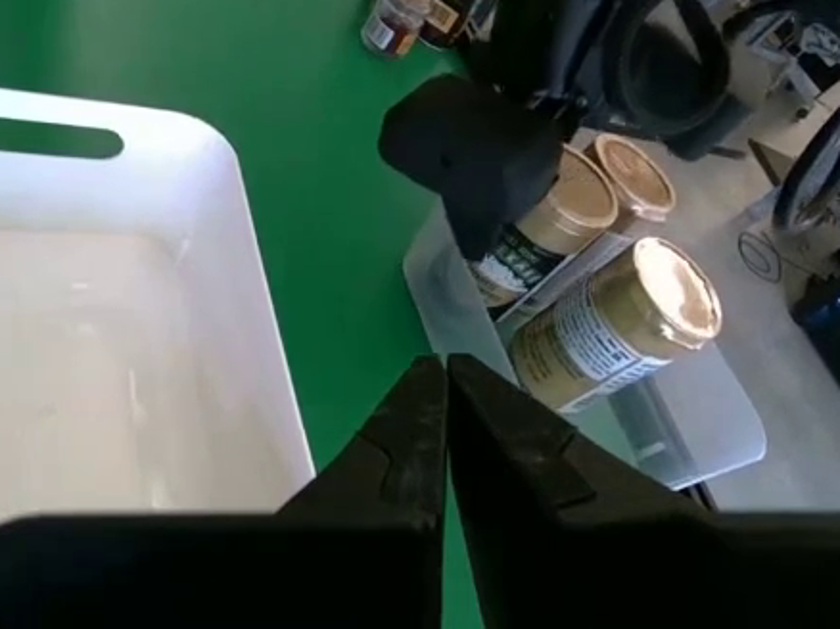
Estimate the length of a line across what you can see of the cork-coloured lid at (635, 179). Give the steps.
Actual size ≈ 5.7 cm
Edge pixels: (595, 139), (668, 212)
Size in the image = sqrt((668 - 595)^2 + (212 - 139)^2) = 103 px
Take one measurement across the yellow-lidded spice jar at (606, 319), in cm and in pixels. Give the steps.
Actual size ≈ 5.7 cm
Edge pixels: (580, 284), (647, 375)
Size in the image = sqrt((647 - 580)^2 + (375 - 284)^2) = 113 px
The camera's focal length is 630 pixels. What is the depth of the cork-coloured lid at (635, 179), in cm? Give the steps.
Distance = focal length * actual size / size in the image = 630 * 5.7 / 103 = 34.9 cm
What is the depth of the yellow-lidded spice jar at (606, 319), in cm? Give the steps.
Distance = focal length * actual size / size in the image = 630 * 5.7 / 113 = 31.8 cm
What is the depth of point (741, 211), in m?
2.757
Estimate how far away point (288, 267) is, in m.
0.352
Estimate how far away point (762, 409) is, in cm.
202.0
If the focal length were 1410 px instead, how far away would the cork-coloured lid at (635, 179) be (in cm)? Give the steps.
Distance = focal length * actual size / size in the image = 1410 * 5.7 / 103 = 78.0 cm
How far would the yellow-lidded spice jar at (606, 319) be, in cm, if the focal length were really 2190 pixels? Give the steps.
Distance = focal length * actual size / size in the image = 2190 * 5.7 / 113 = 110.5 cm
